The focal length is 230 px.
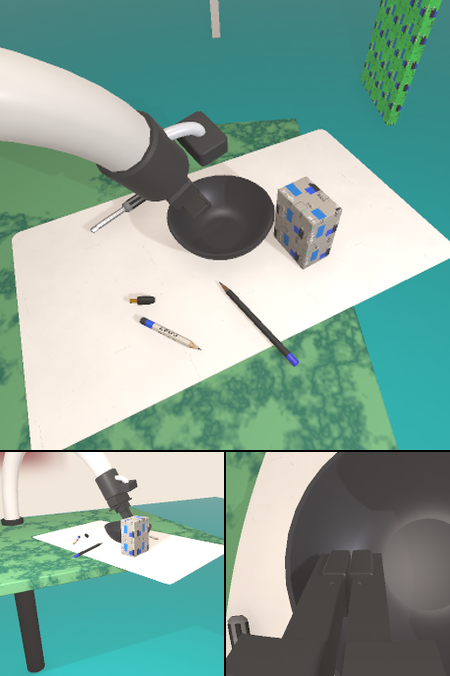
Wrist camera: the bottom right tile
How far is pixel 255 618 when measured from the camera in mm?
177

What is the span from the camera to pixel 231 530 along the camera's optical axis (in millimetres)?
190

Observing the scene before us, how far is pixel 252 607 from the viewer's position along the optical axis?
178 millimetres

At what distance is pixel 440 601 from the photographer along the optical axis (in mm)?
137

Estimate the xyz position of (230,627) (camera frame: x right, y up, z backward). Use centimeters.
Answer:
(-8.3, -5.0, -16.4)

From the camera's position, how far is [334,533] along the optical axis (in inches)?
5.41

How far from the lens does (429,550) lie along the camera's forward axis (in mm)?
141

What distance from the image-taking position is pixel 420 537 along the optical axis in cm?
14.2

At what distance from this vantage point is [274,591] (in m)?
0.173

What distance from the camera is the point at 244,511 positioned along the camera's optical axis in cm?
18.7
